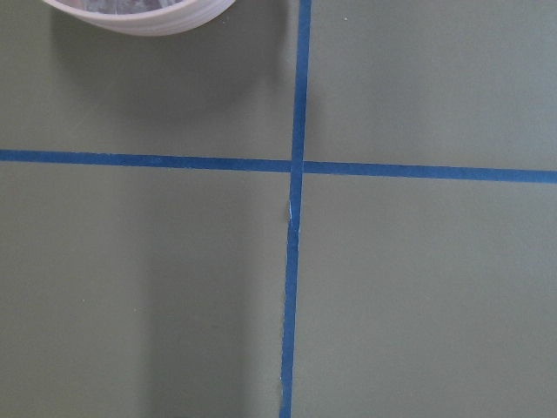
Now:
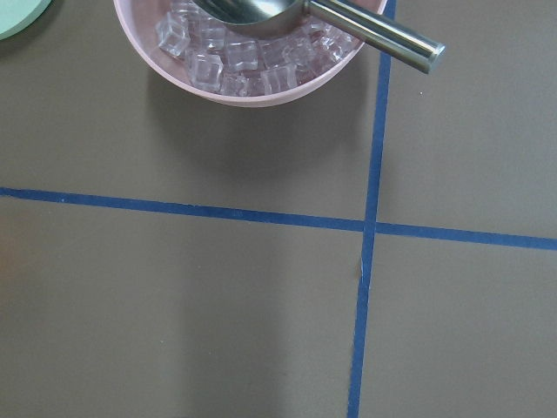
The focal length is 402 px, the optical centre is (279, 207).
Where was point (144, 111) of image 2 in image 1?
[49, 54]
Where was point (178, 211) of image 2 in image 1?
[93, 161]
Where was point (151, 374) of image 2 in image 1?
[76, 334]
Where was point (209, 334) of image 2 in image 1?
[134, 290]
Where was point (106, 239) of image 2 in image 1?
[18, 195]
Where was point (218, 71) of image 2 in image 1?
out of view
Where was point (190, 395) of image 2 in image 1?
[118, 354]
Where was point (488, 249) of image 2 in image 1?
[421, 183]
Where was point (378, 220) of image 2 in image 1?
[305, 159]
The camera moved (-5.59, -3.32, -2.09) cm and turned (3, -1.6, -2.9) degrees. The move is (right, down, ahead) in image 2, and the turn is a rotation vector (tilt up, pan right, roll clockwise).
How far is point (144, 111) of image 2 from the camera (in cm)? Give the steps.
Same point in image 1: (49, 54)
Lens distortion: small
With the camera's turn undone = (49, 54) rotated by (-3, 1.6, 2.9) degrees = (75, 69)
Shift in x = 75 - 144 = -69 px
Pixels from centre = 75 - 279 = -204 px
Depth = (focal length · move right - pixels from centre · move ahead) / shift = (402 · (-5.59) - (-204) · (-2.09)) / (-69) = (-2247.18 - 426.36) / (-69) = -2673.54 / (-69) = 38.7 cm
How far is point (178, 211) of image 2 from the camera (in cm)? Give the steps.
Same point in image 1: (93, 161)
Lens distortion: small
With the camera's turn undone = (93, 161) rotated by (-3, 1.6, 2.9) degrees = (109, 174)
Shift in x = 109 - 178 = -69 px
Pixels from centre = 109 - 279 = -170 px
Depth = (focal length · move right - pixels from centre · move ahead) / shift = (402 · (-5.59) - (-170) · (-2.09)) / (-69) = (-2247.18 - 355.3) / (-69) = -2602.48 / (-69) = 37.7 cm
